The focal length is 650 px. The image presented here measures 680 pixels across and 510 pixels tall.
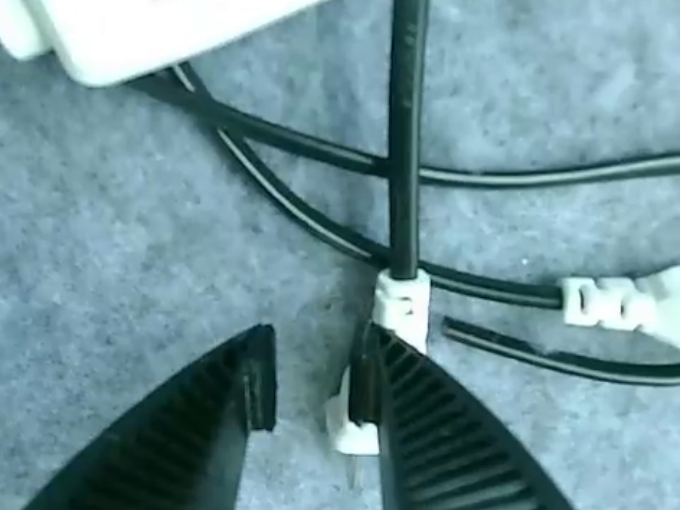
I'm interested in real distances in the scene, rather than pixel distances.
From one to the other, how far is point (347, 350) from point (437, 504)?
0.182 ft

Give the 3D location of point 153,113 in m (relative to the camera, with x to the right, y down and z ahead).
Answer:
(-0.033, -0.025, 0.114)

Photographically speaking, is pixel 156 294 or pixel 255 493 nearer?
pixel 156 294

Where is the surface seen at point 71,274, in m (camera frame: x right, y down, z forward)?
(-0.052, 0.004, 0.126)

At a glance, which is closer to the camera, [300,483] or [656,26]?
[656,26]

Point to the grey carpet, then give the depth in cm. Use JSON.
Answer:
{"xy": [20, 236], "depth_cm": 12.2}

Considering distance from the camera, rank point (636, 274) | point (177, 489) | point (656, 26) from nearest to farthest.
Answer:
1. point (177, 489)
2. point (656, 26)
3. point (636, 274)

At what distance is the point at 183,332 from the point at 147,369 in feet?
0.039

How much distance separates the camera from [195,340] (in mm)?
134

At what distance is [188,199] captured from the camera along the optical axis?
12.1 centimetres

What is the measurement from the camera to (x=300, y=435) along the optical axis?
0.146 m

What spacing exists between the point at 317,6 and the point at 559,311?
7.8 centimetres

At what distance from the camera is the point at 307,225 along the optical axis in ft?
0.399

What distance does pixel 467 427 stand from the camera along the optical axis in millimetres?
99

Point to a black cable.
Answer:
(409, 91)

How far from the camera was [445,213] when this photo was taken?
125mm

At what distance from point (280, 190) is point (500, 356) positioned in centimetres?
6.0

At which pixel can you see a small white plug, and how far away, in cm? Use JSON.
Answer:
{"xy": [352, 438], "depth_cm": 14.0}

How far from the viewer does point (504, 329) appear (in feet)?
0.450

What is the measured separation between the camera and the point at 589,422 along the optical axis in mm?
149
